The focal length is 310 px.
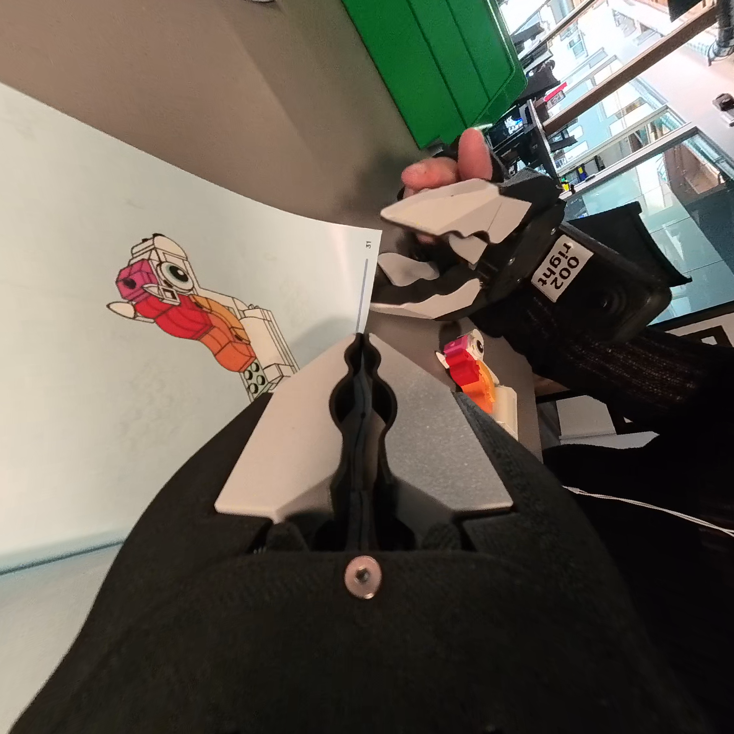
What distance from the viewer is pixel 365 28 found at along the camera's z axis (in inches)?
11.73

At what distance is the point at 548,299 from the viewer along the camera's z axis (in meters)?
0.23

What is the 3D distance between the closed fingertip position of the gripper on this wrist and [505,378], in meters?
0.25

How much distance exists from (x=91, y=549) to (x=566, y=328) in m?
0.42

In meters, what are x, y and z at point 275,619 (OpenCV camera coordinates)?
(-0.014, 0.037, 0.045)

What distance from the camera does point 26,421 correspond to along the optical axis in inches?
2.72

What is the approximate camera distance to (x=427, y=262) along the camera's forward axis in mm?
247

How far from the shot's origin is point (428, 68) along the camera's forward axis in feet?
0.96

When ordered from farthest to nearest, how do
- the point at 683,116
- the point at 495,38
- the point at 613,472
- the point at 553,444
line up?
the point at 683,116 → the point at 553,444 → the point at 613,472 → the point at 495,38

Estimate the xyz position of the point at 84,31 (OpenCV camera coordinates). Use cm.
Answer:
(-10.4, -12.3, 11.3)

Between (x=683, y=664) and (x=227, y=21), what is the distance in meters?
0.53

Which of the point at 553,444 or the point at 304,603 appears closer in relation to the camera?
the point at 304,603

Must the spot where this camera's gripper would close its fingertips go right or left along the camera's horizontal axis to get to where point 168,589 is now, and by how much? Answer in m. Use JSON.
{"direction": "left", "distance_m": 0.034}

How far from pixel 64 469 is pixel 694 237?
6179 millimetres

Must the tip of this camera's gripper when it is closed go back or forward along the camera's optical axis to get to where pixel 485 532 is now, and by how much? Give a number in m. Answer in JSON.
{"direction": "back", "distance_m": 0.092}

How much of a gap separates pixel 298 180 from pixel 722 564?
0.43 m

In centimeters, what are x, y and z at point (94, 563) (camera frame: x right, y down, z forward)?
(-6.4, 4.6, 7.2)

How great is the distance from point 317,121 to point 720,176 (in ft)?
22.22

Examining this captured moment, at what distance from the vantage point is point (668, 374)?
336mm

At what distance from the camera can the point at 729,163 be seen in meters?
3.99

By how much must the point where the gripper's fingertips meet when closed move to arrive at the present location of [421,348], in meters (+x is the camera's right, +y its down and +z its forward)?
(0.040, 0.002, 0.075)

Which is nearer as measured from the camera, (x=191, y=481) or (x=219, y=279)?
(x=191, y=481)

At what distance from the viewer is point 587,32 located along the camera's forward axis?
4.54 meters

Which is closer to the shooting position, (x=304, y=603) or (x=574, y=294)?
(x=304, y=603)

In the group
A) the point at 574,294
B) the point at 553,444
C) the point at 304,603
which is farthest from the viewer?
the point at 553,444

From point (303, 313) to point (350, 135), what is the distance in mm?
181

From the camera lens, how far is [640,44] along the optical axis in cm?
442.7
